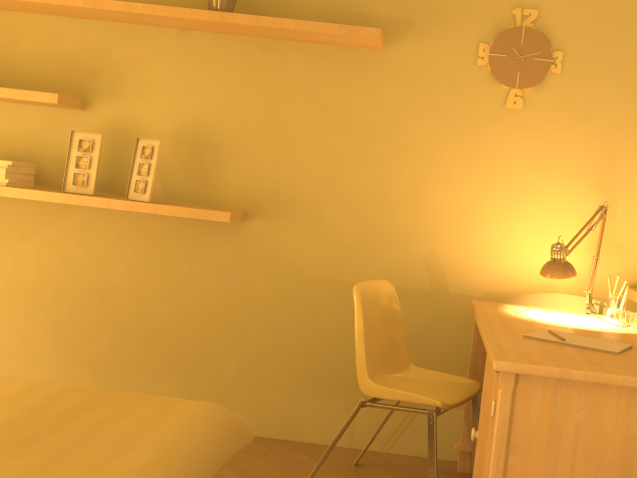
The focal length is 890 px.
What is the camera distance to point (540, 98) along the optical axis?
3747 mm

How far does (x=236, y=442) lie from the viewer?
9.13 feet

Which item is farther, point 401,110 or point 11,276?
point 11,276

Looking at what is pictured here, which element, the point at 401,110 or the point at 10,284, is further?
the point at 10,284

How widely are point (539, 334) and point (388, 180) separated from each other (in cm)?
123

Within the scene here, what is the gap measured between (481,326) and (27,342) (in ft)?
7.09

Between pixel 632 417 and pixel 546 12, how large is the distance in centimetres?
201

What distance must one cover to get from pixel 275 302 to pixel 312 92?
930 millimetres

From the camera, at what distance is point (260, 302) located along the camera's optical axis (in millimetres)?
3941

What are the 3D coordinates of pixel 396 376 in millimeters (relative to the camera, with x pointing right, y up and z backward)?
(303, -532, -3467)

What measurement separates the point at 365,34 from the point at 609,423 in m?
1.86

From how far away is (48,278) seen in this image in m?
4.06

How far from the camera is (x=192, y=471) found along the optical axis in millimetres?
2327

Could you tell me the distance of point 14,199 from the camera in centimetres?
406

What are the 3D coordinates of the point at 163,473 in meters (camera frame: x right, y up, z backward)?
(-0.36, -0.55, -2.16)

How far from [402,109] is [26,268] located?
5.91ft

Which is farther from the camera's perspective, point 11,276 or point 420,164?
point 11,276

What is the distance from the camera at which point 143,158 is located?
3785 millimetres

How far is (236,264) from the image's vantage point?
13.0 feet

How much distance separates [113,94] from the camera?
398 centimetres

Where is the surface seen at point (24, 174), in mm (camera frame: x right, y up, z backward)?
(-1242, 277, -3887)
